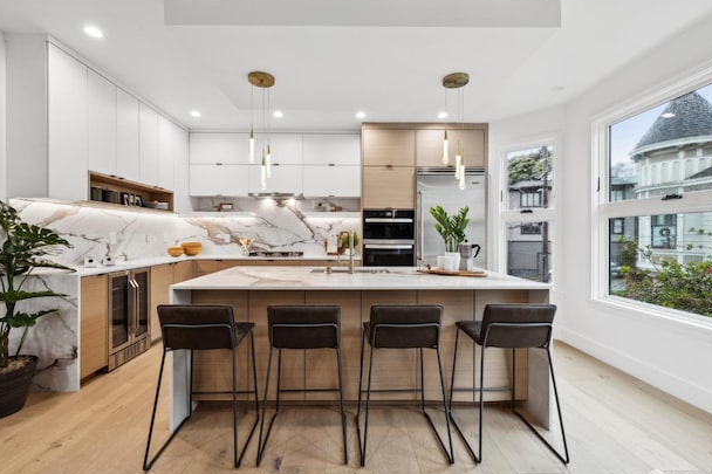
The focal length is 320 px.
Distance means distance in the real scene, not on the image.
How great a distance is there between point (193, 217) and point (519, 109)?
4.71m

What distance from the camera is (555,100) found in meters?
3.72

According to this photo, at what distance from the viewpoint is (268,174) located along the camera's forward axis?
265cm

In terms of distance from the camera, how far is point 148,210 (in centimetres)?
381

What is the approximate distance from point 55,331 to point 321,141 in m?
3.61

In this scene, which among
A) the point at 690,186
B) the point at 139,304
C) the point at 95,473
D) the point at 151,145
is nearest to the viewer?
the point at 95,473

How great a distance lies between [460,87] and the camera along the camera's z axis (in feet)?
9.44

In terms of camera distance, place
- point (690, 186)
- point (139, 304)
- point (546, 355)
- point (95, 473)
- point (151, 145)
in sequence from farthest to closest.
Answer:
point (151, 145) → point (139, 304) → point (690, 186) → point (546, 355) → point (95, 473)

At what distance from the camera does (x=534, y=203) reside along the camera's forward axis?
13.5 ft

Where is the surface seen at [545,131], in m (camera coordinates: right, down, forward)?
(2.30, -1.28, 3.97)

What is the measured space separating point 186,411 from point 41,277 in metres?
1.58

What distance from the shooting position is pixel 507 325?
5.86ft

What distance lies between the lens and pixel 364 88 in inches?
115

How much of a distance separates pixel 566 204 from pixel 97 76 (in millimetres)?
5053

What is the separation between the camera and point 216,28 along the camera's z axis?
6.81ft

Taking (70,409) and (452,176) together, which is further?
(452,176)

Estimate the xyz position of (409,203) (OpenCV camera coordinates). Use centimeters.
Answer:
(72, -46, 438)

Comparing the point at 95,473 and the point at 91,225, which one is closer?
the point at 95,473

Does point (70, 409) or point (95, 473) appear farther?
point (70, 409)

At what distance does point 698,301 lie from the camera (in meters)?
2.56

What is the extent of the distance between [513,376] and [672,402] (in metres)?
1.27

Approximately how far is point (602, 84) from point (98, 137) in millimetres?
4969

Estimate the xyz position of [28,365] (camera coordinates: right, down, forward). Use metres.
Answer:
(-2.29, 0.90, 2.21)
